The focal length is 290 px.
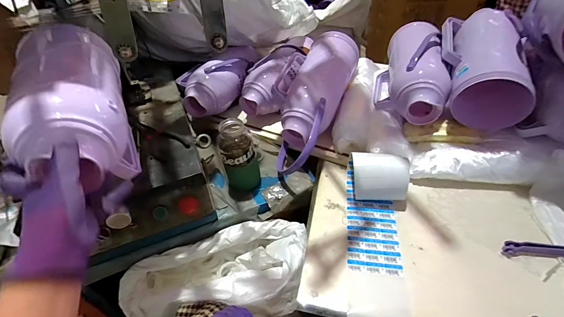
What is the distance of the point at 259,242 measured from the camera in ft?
2.586

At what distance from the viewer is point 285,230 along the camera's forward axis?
74.0 cm

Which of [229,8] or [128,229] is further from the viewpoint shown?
[229,8]

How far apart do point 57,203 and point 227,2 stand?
751mm

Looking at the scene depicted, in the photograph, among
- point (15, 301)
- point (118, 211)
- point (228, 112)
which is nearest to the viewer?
point (15, 301)

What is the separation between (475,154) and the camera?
766 millimetres

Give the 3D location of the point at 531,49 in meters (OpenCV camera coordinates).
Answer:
(0.721, -0.315, 0.846)

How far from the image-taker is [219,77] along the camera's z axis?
87.5 cm

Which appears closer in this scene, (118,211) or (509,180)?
(118,211)

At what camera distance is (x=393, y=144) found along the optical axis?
739mm

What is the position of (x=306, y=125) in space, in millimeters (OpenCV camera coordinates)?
(63, -84, 753)

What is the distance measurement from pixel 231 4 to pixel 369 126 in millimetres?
533

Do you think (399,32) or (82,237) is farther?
(399,32)

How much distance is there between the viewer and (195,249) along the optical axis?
2.315 ft

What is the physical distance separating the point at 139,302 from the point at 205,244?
18.1 cm

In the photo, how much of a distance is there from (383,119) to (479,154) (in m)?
0.259

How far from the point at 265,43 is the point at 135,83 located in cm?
45.9

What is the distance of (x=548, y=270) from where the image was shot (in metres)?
0.576

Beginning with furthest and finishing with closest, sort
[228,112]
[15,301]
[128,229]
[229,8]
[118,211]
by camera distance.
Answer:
[228,112], [229,8], [128,229], [118,211], [15,301]

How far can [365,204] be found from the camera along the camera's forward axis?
27.62 inches

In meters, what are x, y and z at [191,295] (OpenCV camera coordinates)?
(-0.188, 0.287, 0.612)

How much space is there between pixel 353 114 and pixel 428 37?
0.275 m

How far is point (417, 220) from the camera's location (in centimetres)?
67.4
